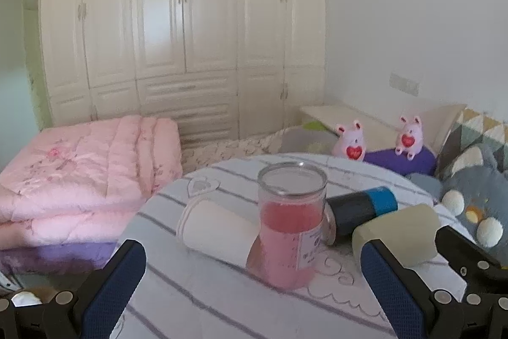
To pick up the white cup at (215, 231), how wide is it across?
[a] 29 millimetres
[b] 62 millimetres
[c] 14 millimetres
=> [b]
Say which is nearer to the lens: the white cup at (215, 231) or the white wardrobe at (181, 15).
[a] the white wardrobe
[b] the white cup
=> [b]
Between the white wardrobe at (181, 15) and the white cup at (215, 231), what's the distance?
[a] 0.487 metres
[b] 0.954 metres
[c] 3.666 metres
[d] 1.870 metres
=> [d]
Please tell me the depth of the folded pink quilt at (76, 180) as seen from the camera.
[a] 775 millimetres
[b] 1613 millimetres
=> [a]
